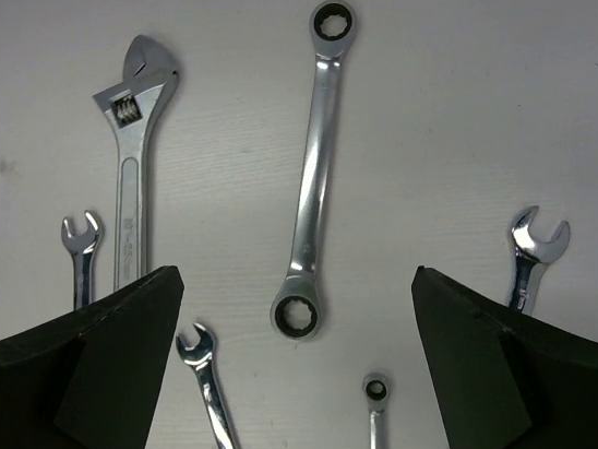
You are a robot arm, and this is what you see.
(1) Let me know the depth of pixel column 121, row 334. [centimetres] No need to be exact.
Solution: It's about 10 cm away.
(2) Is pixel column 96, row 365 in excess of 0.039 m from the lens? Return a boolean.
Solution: True
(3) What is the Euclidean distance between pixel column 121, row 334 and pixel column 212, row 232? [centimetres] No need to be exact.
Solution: roughly 21 cm
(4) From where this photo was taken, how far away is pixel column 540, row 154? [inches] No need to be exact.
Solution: Roughly 11 in from the viewpoint.
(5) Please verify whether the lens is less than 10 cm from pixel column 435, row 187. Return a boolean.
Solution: False
